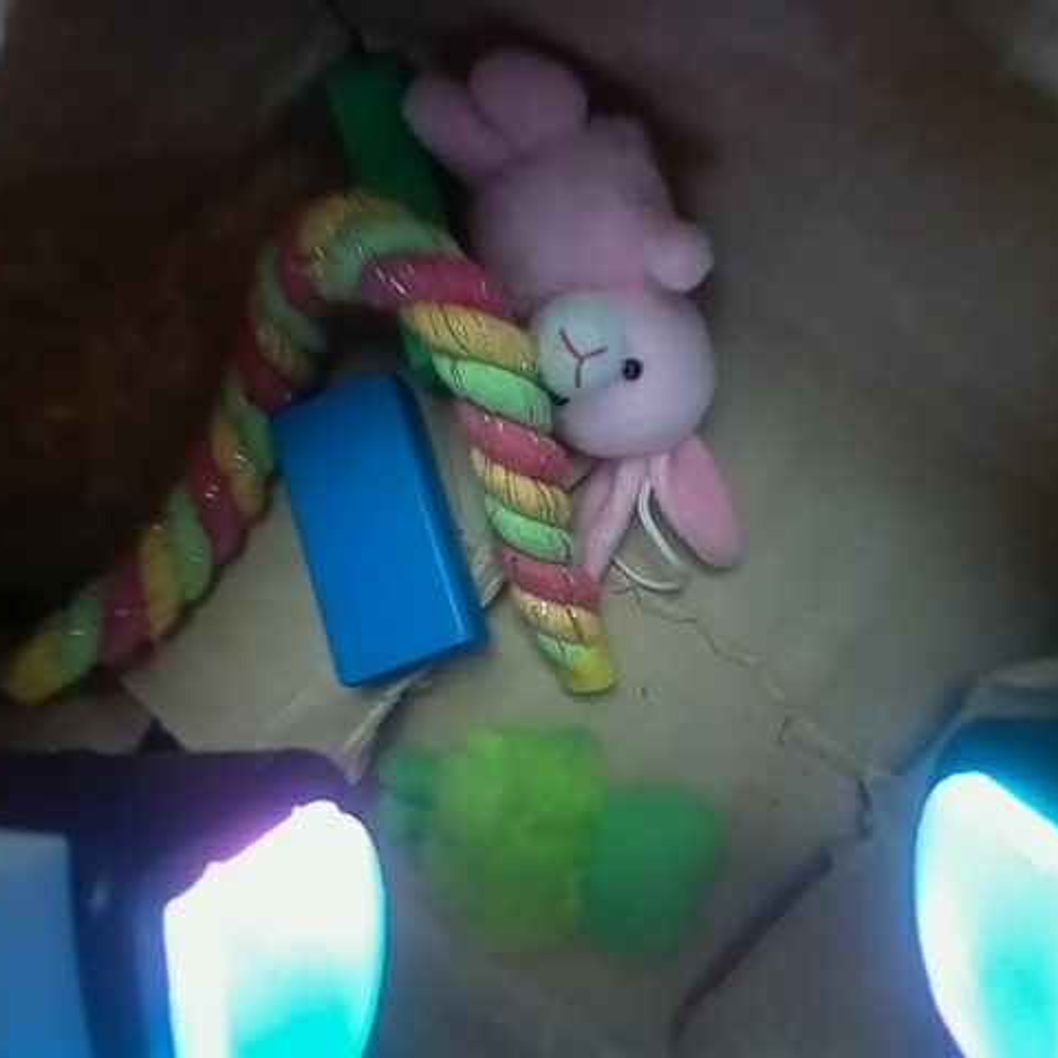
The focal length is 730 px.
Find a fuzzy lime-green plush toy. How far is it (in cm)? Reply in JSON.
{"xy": [545, 838], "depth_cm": 14.9}
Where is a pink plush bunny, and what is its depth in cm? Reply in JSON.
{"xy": [602, 329], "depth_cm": 13.9}
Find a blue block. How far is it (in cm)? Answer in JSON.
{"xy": [380, 523], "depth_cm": 15.7}
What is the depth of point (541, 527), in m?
0.150
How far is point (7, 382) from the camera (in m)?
0.140
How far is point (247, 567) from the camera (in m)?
0.175
